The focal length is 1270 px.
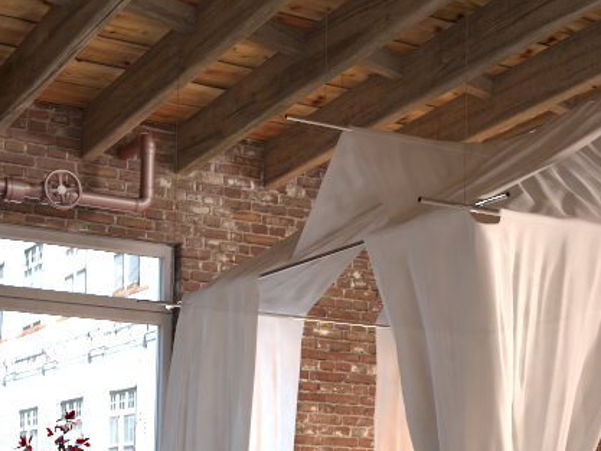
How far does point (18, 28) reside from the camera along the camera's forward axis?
249 inches

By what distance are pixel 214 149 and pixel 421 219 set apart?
9.77ft

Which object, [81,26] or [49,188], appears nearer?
[81,26]

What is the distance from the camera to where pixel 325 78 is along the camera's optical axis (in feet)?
20.6

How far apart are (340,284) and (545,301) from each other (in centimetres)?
383

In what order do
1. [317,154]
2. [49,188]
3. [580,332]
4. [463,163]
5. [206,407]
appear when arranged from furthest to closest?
[317,154]
[49,188]
[206,407]
[463,163]
[580,332]

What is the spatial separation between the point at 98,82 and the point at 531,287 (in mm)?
3471

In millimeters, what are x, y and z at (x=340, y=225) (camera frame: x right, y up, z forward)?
(171, -4, 5579)

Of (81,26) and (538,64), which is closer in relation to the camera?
(81,26)

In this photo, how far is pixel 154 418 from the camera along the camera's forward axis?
732 cm

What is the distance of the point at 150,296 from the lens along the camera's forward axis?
7460mm

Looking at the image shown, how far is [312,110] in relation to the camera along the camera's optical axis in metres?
7.44

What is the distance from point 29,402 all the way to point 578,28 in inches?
136

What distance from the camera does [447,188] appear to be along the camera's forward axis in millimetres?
4940

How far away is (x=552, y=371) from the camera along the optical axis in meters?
4.18

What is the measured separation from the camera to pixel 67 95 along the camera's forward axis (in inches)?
282

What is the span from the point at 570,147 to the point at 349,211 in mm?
1324

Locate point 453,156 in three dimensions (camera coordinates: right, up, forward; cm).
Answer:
(60, 26, 518)

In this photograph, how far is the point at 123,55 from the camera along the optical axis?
21.9 feet

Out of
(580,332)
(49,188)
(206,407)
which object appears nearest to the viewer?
(580,332)

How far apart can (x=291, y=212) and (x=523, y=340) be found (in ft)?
12.7

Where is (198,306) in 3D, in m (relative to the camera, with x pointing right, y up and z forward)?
(-0.47, -0.37, 5.81)

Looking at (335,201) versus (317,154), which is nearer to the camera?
(335,201)
